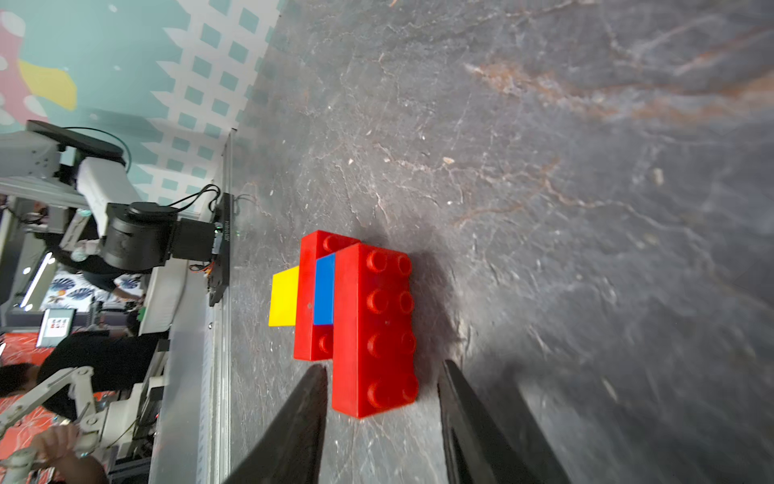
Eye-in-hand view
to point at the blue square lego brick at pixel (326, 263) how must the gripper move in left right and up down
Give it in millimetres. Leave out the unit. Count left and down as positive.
+28, -15
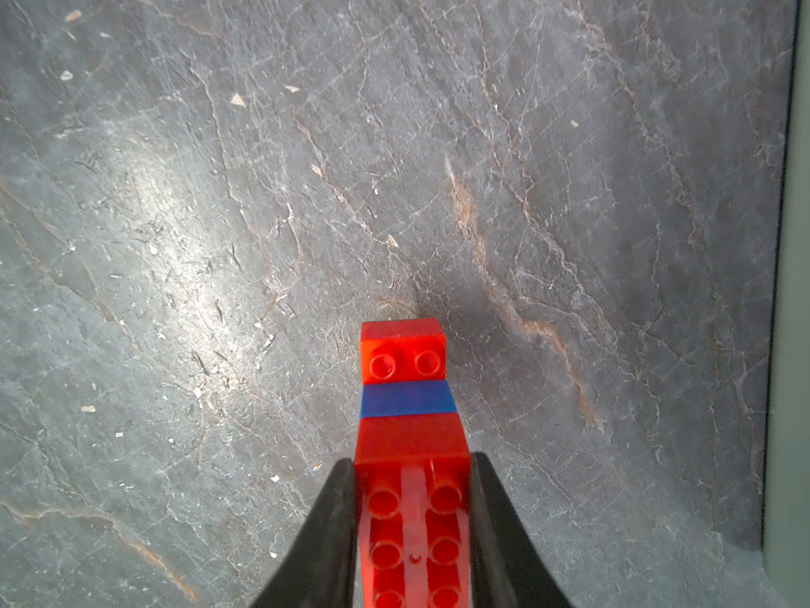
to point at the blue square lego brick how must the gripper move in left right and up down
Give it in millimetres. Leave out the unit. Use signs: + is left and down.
-4, -9
